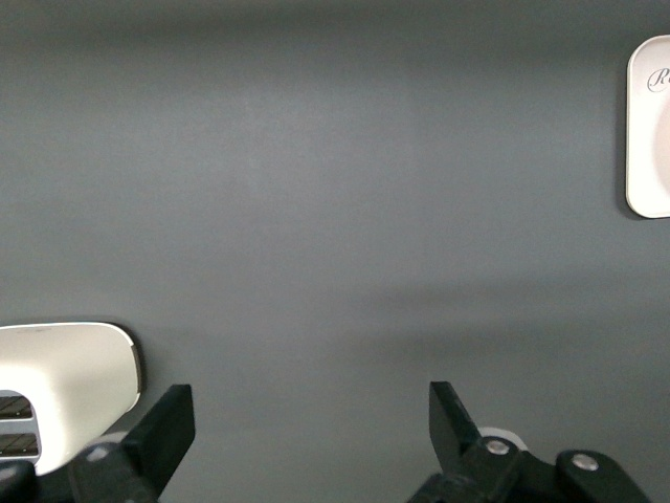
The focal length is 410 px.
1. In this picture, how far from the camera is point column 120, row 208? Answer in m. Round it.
~0.55 m
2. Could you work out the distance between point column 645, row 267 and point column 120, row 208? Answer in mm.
~709 mm
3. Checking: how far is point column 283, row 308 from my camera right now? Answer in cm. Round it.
~56 cm
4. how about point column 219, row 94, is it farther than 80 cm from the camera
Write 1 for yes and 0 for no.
0
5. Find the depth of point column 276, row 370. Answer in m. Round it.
~0.57 m
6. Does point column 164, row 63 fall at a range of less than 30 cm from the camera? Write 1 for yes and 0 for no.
0
